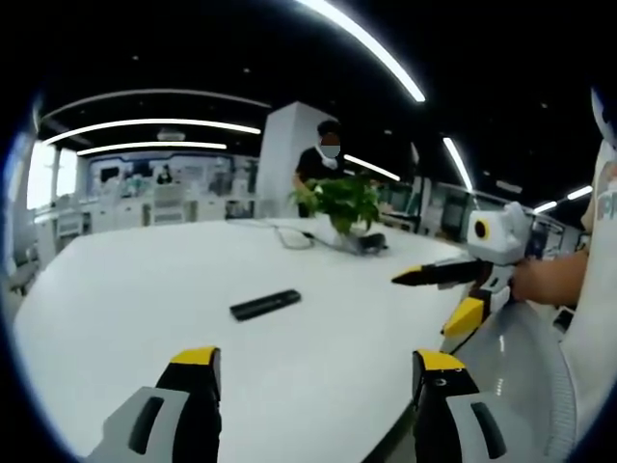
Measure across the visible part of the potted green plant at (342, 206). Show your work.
Physical size ≈ 27.3 cm
Opposite edges: (308, 209), (377, 203)
Apparent size = √((377 − 308)² + (209 − 203)²) = 69 px
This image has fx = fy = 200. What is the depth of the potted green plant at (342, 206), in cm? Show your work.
Distance = focal length × physical size ÷ apparent size = 200 × 27.3 ÷ 69 = 79.1 cm
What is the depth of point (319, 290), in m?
0.468
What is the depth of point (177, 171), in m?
3.032
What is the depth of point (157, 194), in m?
1.987
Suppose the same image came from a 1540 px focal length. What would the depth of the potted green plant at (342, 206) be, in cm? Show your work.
Distance = focal length × physical size ÷ apparent size = 1540 × 27.3 ÷ 69 = 609.3 cm
